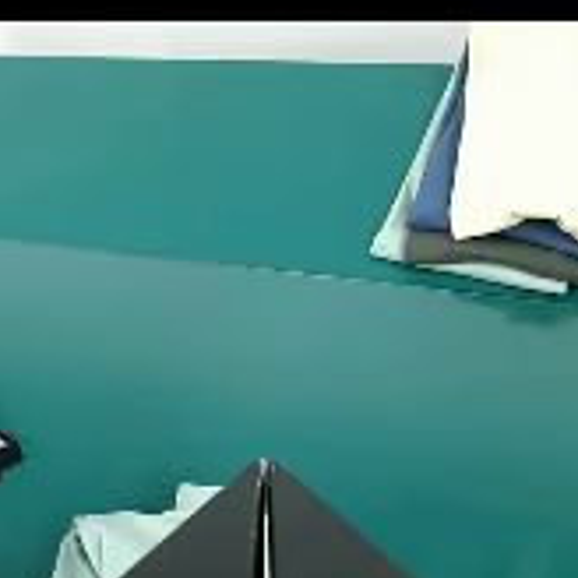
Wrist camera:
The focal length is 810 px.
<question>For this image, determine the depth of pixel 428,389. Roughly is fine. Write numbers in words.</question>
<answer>twenty-seven inches</answer>
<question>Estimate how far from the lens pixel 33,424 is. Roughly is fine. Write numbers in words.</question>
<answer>twenty-nine inches</answer>
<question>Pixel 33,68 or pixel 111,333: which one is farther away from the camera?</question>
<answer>pixel 33,68</answer>
